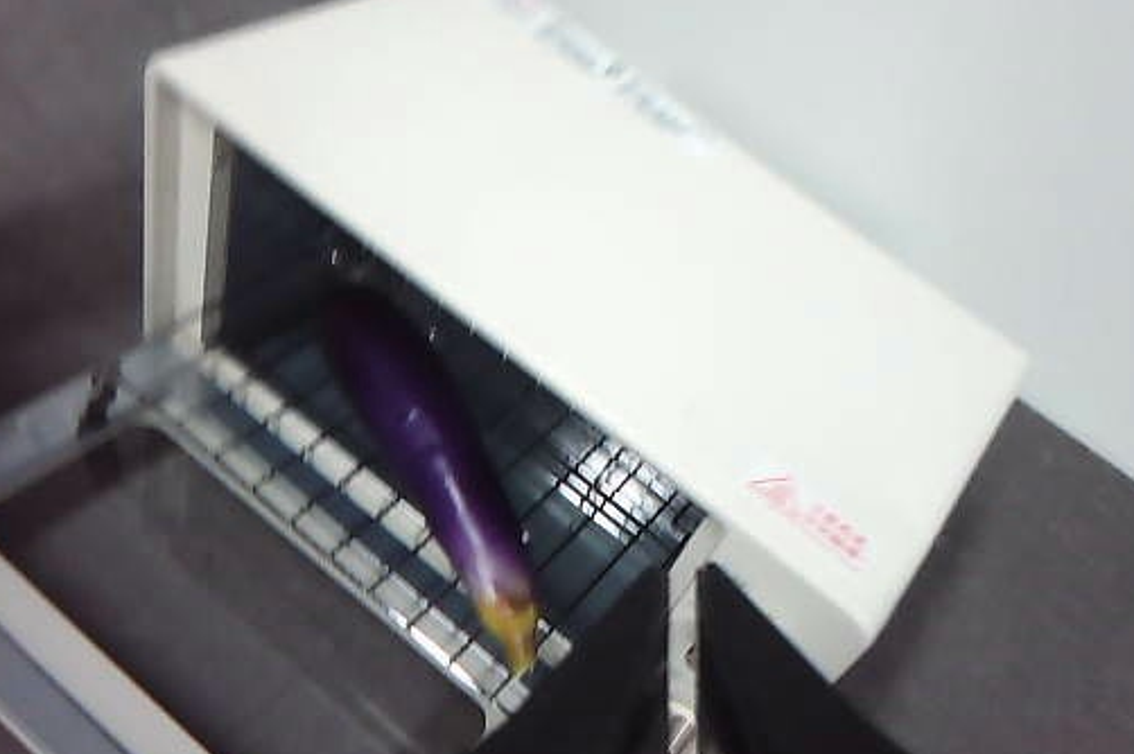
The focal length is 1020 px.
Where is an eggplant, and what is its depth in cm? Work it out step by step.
Location: (425, 434)
Edges: (407, 494), (482, 452)
Span in pixels = √((482 - 407)² + (494 - 452)²) = 86 px
Physical span ≈ 3.9 cm
Distance = focal length · physical span / span in pixels = 1020 · 3.9 / 86 = 46.3 cm
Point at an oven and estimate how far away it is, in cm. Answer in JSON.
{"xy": [615, 244], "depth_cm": 43.9}
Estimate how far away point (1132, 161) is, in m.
0.70
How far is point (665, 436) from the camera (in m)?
0.37
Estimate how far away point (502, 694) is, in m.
0.49
